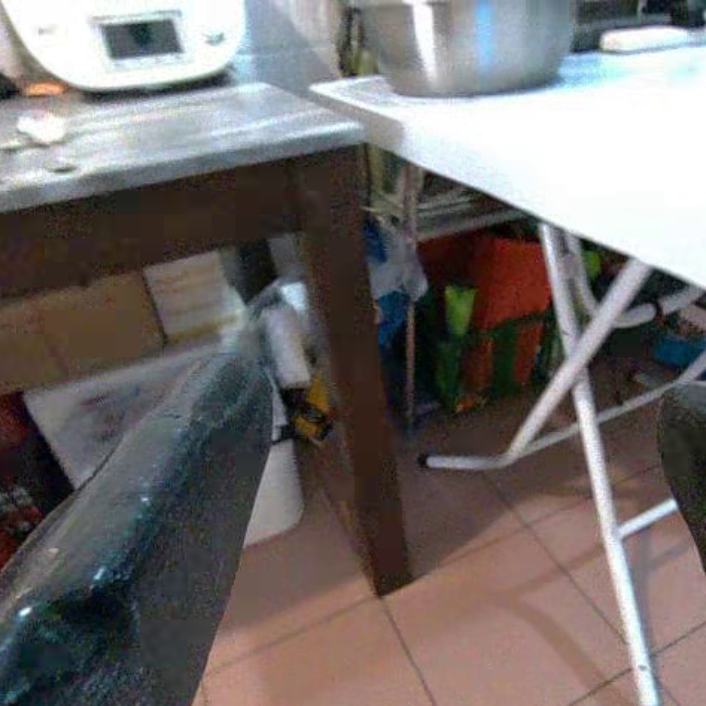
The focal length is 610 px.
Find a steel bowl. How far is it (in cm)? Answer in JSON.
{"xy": [441, 48], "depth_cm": 62.1}
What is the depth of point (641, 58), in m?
0.77
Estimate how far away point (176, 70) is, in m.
0.80
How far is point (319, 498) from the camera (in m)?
1.15
